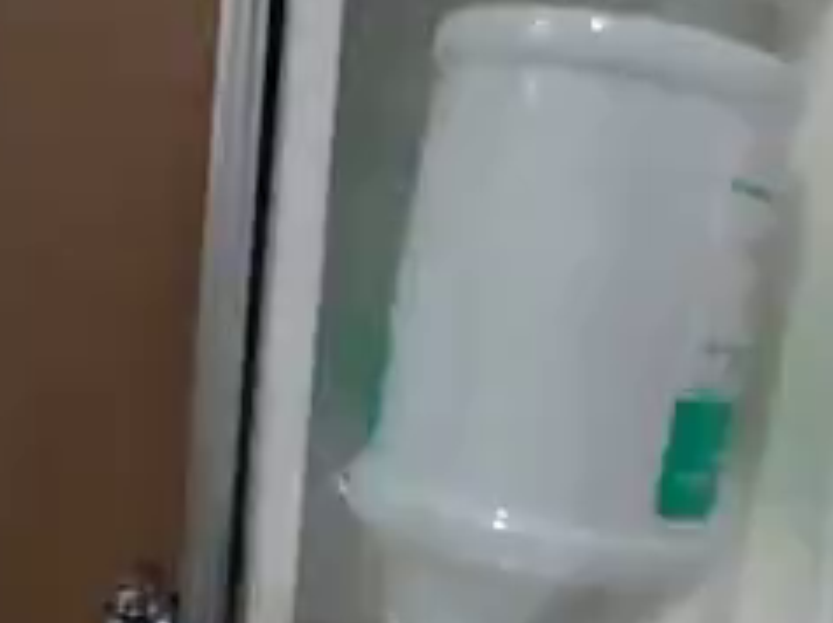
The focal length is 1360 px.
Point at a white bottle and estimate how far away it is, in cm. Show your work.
Position in the image: (568, 320)
Opposite edges: (379, 395), (728, 471)
Span in the image = sqrt((728 - 379)^2 + (471 - 395)^2) = 357 px
Real span ≈ 4.3 cm
Distance = focal length * real span / span in the image = 1360 * 4.3 / 357 = 16.4 cm
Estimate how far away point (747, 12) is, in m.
0.187
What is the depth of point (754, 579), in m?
0.188
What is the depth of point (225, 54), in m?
0.152
